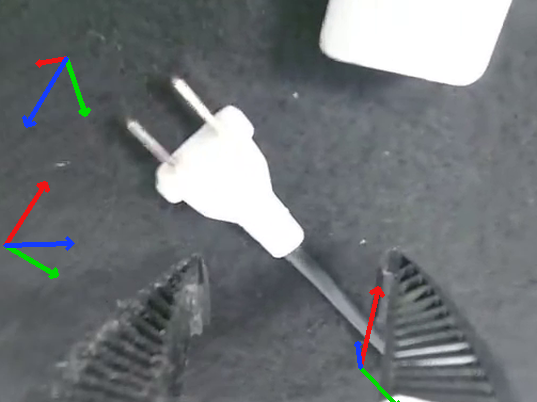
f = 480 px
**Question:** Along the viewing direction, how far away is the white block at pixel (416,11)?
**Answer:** Around 9.5 centimeters.

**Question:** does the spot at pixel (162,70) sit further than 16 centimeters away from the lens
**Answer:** No.

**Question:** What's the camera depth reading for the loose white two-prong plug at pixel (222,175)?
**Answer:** Around 11.2 centimeters.

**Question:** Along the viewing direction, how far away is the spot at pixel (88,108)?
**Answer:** Around 10.6 centimeters.

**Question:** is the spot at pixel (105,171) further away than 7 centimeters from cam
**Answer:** Yes.

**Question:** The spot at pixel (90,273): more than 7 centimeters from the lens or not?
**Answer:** Yes.

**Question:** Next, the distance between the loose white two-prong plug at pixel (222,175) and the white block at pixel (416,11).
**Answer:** Around 5.2 centimeters.

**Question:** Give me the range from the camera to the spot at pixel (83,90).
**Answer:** Around 10.4 centimeters.

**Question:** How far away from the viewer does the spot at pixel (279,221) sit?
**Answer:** Around 12.3 centimeters.

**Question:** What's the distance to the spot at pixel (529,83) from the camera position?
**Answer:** Around 12.6 centimeters.

